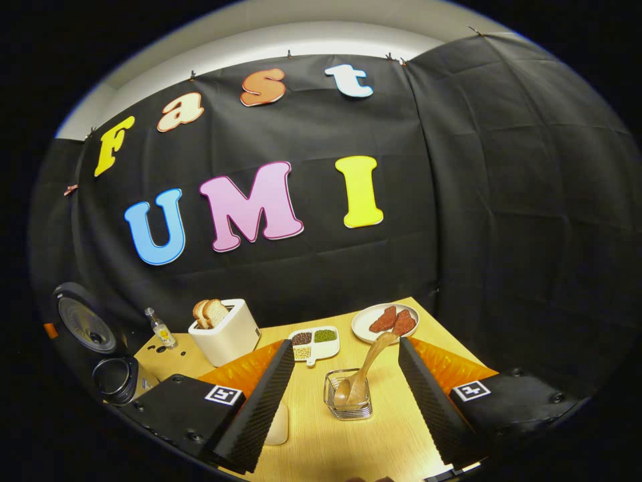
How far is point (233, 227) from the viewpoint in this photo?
774 millimetres

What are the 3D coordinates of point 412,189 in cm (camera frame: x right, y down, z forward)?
(40.4, -26.5, 87.7)

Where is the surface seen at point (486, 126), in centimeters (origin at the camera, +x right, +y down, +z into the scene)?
(66.0, -55.3, 56.1)

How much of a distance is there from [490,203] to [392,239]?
0.47m

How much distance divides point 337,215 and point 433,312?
78.3 cm

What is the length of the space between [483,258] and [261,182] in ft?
3.15

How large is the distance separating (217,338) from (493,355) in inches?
44.37

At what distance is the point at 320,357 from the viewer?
494 mm

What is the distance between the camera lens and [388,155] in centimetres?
84.7

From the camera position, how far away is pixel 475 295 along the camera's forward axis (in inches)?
29.29

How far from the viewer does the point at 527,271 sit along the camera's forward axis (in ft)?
1.68

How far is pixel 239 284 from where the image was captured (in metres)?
0.80

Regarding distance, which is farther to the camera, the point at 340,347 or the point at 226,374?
the point at 340,347

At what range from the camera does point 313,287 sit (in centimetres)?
84.9

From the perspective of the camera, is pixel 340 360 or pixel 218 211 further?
pixel 218 211

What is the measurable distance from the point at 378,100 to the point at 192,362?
1.47 meters

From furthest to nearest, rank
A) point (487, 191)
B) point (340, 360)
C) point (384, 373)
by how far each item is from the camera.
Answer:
point (487, 191) → point (340, 360) → point (384, 373)

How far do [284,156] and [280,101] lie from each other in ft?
1.06

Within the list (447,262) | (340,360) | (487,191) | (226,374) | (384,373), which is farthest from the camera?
(447,262)

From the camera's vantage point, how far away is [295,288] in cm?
83.6

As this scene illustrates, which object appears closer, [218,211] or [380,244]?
[218,211]

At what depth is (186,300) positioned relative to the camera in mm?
765

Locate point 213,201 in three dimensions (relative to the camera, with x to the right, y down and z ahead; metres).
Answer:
(-0.415, -0.173, 0.739)
